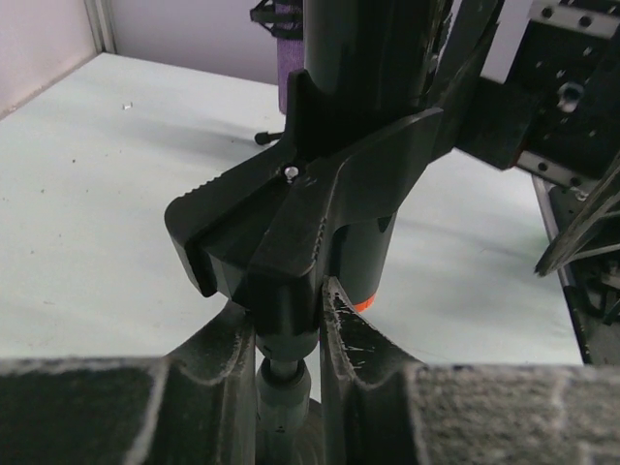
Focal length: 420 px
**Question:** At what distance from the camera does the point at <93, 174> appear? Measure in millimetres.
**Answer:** ~477 mm

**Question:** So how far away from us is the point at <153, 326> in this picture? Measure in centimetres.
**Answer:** ~34.7 cm

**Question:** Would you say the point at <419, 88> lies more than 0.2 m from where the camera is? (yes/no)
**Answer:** No

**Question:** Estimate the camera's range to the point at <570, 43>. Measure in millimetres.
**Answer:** ~225 mm

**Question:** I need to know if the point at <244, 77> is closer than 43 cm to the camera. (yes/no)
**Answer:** No

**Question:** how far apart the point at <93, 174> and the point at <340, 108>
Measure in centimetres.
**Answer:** ~43.7 cm

